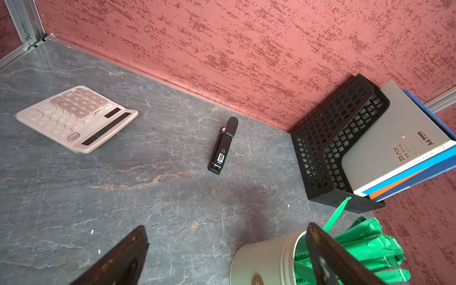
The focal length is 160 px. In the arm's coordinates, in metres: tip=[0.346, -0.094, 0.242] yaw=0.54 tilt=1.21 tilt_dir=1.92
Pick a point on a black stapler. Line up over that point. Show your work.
Black stapler: at (227, 132)
Spot straight below the gripper: (159, 264)
Gap right in the image: about 0.092 m
Gap up in the image: about 0.256 m
Image right, in the arm's axes = (cos(yaw), sin(yaw)) = (cos(0.54), sin(0.54)) = (0.858, 0.514)
Image up, in the arm's axes = (-sin(yaw), cos(yaw)) = (-0.514, 0.858)
Move = gap right * image right + gap up * image up = 0.092 * (0.858, 0.514) + 0.256 * (-0.514, 0.858) = (-0.053, 0.267) m
New position = tip + move = (0.346, -0.094) + (-0.053, 0.267) = (0.293, 0.173) m
Length of the move = sqrt((-0.053)^2 + 0.267^2) = 0.272 m
Already lined up (within 0.02 m)? 0.272 >= 0.02, so no
